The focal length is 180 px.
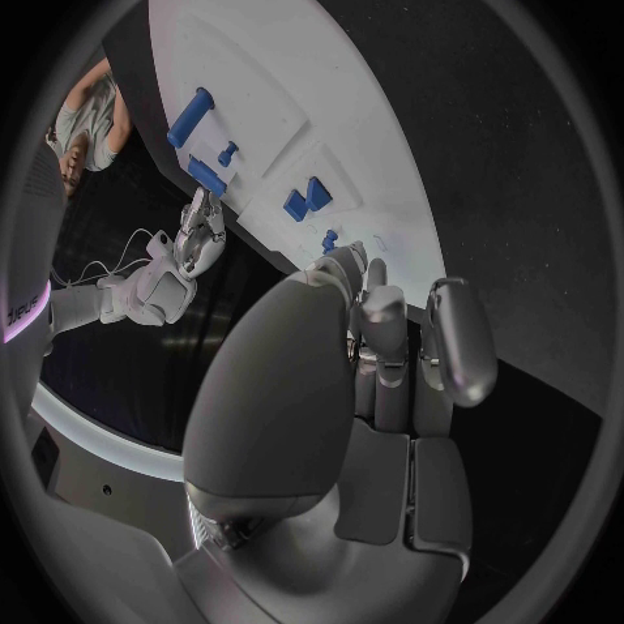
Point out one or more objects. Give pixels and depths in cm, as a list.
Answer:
- blue blocks [308,197]: 13.6 cm

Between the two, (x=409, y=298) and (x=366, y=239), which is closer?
(x=366, y=239)

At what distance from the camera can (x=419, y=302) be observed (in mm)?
216

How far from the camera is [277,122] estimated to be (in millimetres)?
97

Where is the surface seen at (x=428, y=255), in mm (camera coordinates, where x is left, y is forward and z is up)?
(-108, 138, 42)

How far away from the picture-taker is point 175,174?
1.211ft

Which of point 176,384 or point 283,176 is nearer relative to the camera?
point 283,176

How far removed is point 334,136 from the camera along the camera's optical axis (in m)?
0.096

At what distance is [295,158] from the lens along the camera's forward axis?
0.439 ft

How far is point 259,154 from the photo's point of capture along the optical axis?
0.452 ft

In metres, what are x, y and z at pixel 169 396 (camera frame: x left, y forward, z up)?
(0.949, 0.887, -0.445)

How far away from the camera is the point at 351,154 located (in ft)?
0.336

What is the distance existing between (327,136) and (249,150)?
0.280ft

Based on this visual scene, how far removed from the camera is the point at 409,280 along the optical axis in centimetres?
19.1

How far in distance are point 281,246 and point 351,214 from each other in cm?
24.0

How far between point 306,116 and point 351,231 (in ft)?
0.362

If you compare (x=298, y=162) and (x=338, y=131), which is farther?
(x=298, y=162)

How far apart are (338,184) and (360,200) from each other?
23 mm
